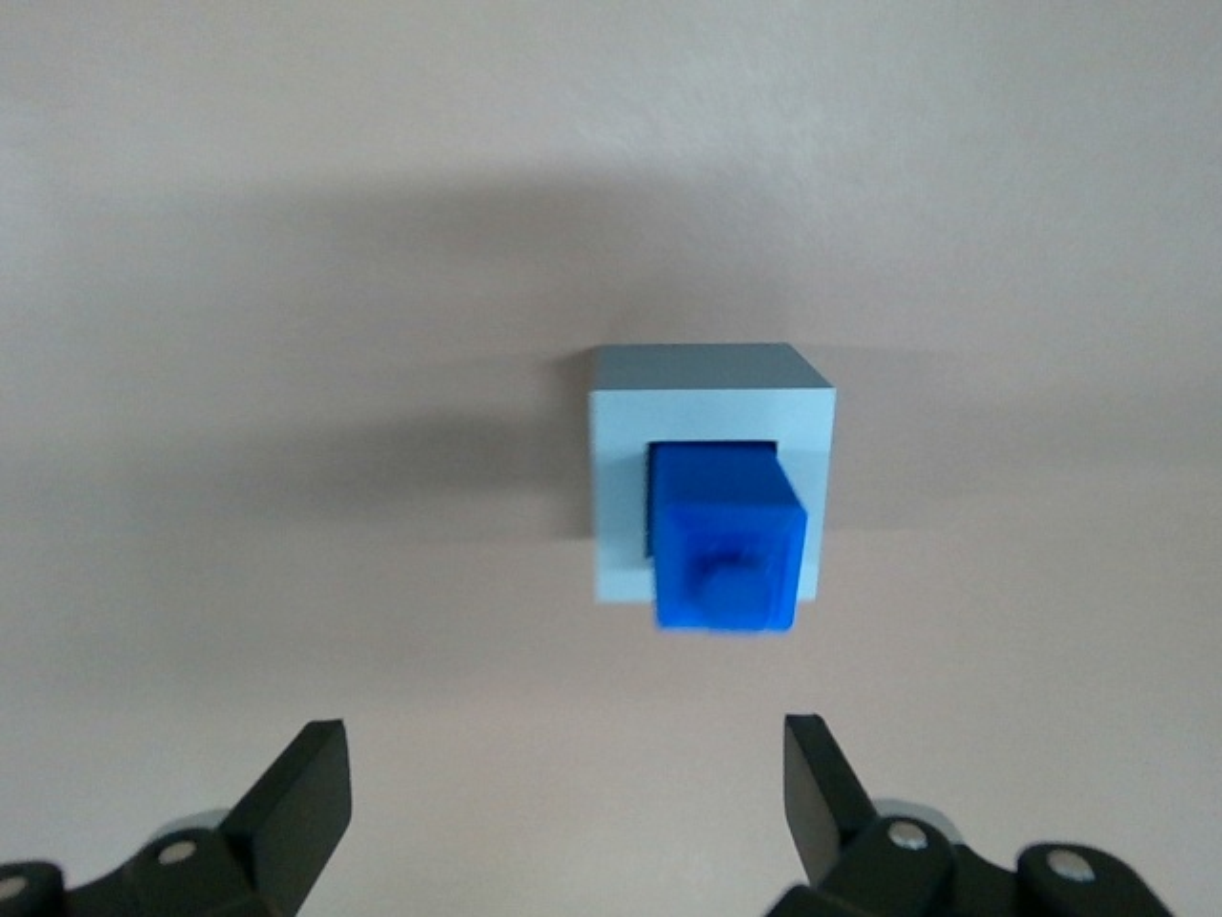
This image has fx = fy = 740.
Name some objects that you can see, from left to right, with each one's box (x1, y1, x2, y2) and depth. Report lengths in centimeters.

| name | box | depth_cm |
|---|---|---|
| light blue box | [588, 344, 836, 602] | 27.5 |
| blue block | [649, 443, 808, 632] | 22.9 |

